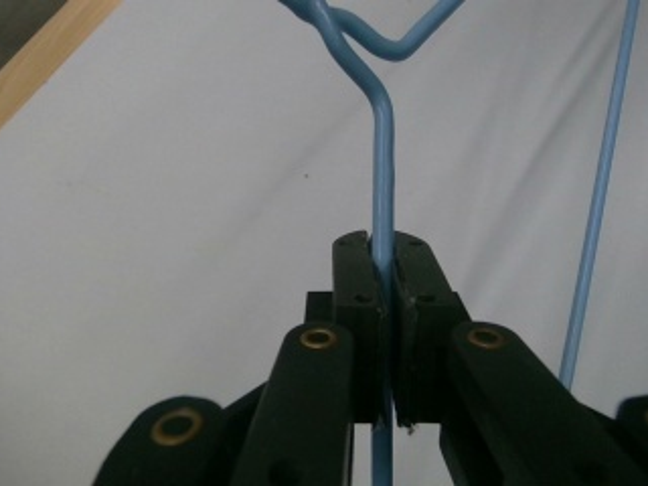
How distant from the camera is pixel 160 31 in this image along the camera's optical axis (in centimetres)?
33.7

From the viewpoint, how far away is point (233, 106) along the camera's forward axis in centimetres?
29.1

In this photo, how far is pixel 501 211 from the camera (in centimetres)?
22.3

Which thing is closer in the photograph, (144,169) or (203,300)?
(203,300)

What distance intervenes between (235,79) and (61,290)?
0.578 ft

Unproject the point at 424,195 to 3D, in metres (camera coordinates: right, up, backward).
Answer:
(0.054, 0.026, -0.236)

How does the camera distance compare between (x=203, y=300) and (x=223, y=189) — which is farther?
(x=223, y=189)

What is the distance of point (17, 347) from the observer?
26.5cm

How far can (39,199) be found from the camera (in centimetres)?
30.4

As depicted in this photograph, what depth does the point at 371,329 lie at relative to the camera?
0.078 metres

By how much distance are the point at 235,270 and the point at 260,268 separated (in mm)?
14

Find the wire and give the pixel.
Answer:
[383,183]

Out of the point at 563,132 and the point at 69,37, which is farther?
the point at 69,37

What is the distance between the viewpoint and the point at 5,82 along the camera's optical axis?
0.389 metres

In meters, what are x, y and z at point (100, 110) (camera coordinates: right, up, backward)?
(-0.164, 0.097, -0.321)

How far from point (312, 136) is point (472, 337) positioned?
0.702 feet

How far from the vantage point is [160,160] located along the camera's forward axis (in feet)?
0.950

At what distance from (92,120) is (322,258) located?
211 millimetres
